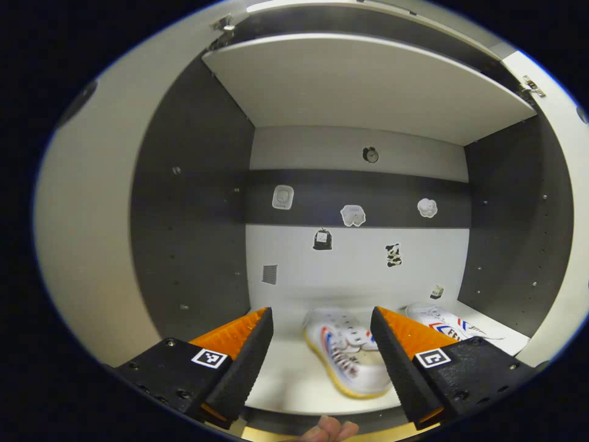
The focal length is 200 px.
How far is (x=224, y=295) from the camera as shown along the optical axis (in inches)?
10.66

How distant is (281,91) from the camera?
9.28 inches

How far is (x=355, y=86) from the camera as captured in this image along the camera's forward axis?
206mm

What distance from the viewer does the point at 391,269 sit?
1.071ft

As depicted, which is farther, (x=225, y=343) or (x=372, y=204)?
(x=372, y=204)

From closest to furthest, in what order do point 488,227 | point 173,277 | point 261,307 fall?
point 173,277 < point 488,227 < point 261,307

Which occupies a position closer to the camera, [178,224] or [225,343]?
[225,343]

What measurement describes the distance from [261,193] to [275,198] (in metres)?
0.031

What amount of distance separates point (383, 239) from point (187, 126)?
354mm

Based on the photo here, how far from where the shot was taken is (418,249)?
313 millimetres

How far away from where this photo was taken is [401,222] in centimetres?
31.6

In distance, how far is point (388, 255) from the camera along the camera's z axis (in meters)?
0.325

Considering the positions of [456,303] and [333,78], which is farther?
[456,303]

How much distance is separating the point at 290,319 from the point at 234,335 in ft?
0.914

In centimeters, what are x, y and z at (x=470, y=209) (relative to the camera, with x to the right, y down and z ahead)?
(36.2, -2.9, 28.5)

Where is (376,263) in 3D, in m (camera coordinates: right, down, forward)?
(0.149, 0.089, 0.330)

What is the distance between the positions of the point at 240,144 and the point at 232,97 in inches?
3.77

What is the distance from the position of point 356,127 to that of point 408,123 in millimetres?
103

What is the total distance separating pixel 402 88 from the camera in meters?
0.182

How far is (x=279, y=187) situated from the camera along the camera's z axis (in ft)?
1.139

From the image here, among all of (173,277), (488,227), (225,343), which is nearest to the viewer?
(225,343)

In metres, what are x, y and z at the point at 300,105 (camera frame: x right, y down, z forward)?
(0.002, -0.220, 0.276)

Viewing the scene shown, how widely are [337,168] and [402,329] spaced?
0.302 m
